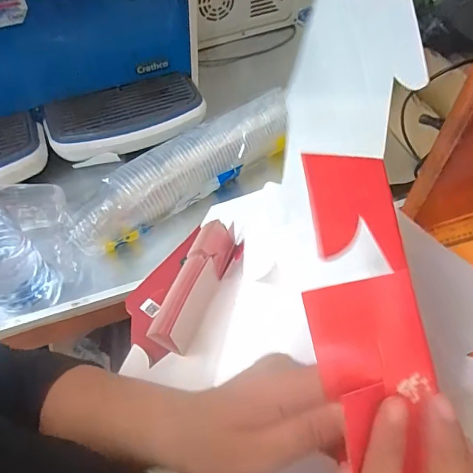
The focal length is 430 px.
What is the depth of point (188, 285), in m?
0.51
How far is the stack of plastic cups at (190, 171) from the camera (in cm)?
68.2
